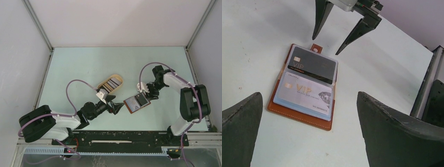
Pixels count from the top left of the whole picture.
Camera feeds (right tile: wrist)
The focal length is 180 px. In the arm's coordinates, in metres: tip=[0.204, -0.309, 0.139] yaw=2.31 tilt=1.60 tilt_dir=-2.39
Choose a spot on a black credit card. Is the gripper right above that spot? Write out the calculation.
Black credit card: at (310, 66)
Where the gripper would land: (278, 150)
Offset right in the image: about 0.039 m
Offset up in the image: about 0.148 m
Image right, in the arm's axes = (cos(yaw), sin(yaw)) = (cos(2.31), sin(2.31)) = (-0.674, 0.739)
Image up, in the arm's axes = (-sin(yaw), cos(yaw)) = (-0.739, -0.674)
Move = offset right * image right + offset up * image up = 0.039 * (-0.674, 0.739) + 0.148 * (-0.739, -0.674) = (-0.136, -0.071) m
Goal = tip + move = (0.204, -0.309) + (-0.136, -0.071) = (0.068, -0.380) m
Length of the move = sqrt((-0.136)^2 + (-0.071)^2) = 0.153 m
Lined up (within 0.02 m)? 0.153 >= 0.02, so no
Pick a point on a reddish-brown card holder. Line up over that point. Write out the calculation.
Reddish-brown card holder: at (300, 115)
Where the gripper would land: (278, 150)
Offset right in the image: about 0.027 m
Offset up in the image: about 0.054 m
Image right, in the arm's axes = (cos(yaw), sin(yaw)) = (cos(2.31), sin(2.31)) = (-0.674, 0.739)
Image up, in the arm's axes = (-sin(yaw), cos(yaw)) = (-0.739, -0.674)
Move = offset right * image right + offset up * image up = 0.027 * (-0.674, 0.739) + 0.054 * (-0.739, -0.674) = (-0.058, -0.016) m
Goal = tip + move = (0.204, -0.309) + (-0.058, -0.016) = (0.146, -0.325) m
Length of the move = sqrt((-0.058)^2 + (-0.016)^2) = 0.060 m
Lined up already (within 0.02 m)? 0.060 >= 0.02, so no
